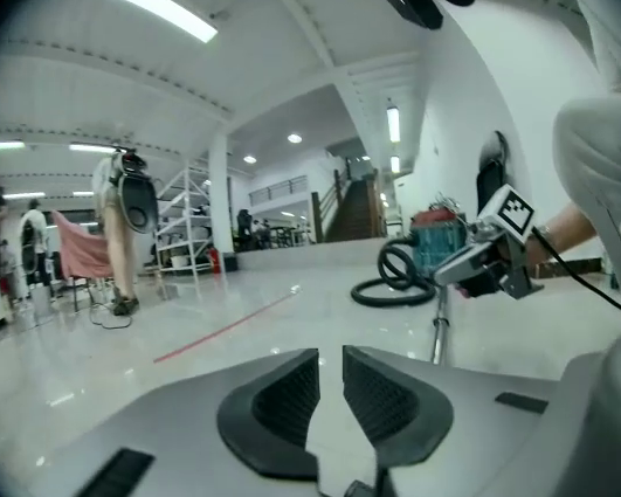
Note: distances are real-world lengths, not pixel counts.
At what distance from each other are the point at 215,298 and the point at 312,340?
92.8cm

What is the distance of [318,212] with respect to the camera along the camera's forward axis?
4296 mm

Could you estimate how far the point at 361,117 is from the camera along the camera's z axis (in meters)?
2.94

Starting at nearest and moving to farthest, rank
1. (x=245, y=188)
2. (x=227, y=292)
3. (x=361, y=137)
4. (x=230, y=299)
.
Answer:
(x=230, y=299) < (x=227, y=292) < (x=361, y=137) < (x=245, y=188)

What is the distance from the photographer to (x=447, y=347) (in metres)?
0.32

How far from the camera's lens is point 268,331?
0.58 meters

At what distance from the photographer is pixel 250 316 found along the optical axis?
0.74 meters

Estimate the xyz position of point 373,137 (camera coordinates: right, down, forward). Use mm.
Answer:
(1533, -2849, 3926)

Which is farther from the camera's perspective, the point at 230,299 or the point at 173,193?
the point at 173,193

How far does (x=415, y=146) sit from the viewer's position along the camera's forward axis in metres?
4.16

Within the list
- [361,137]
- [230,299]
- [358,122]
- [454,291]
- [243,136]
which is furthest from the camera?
[243,136]

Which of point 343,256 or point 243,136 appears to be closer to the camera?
point 343,256

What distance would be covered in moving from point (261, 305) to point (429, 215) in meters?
1.06

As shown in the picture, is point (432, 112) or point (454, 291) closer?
point (454, 291)

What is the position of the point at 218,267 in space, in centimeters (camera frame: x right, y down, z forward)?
(-162.1, 30.9, 293.0)

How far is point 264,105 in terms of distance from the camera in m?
2.50

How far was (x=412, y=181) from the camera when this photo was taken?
501.3 cm

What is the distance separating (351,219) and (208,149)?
3.95 m

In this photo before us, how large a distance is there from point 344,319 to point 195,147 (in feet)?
15.89

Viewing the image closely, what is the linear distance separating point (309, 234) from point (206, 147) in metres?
3.17

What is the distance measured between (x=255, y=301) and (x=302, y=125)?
23.913ft

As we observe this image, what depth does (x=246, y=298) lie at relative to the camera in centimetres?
106.3

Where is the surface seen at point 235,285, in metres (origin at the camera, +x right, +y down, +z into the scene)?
(-0.696, 0.338, 1.561)
